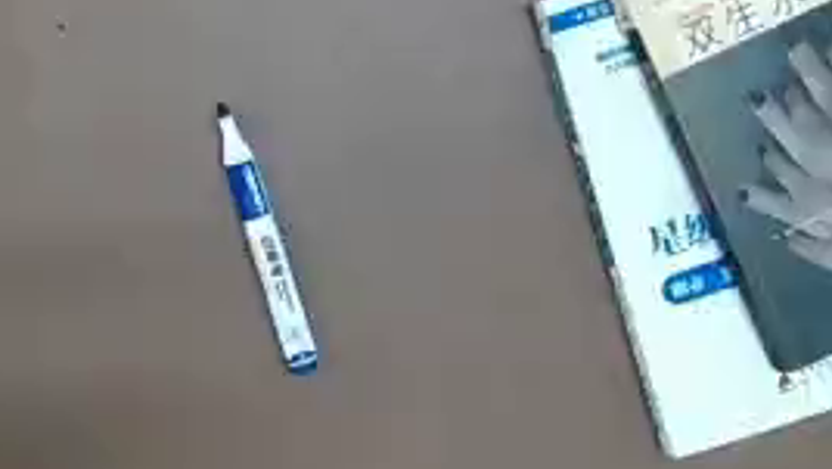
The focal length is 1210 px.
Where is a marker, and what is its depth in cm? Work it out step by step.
Pixel: (271, 240)
Endpoints: (221, 104), (306, 373)
Apparent size = sqrt((306 - 221)^2 + (373 - 104)^2) = 282 px
Actual size: about 13.8 cm
Depth = focal length * actual size / apparent size = 1210 * 13.8 / 282 = 59.2 cm
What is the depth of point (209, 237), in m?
0.592
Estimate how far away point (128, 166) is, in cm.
58.9
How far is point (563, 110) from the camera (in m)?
0.593
